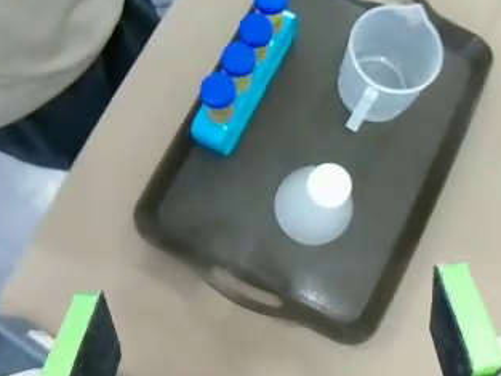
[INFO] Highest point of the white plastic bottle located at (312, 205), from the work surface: 147 mm
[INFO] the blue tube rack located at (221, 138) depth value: 600 mm
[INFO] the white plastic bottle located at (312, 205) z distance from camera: 499 mm
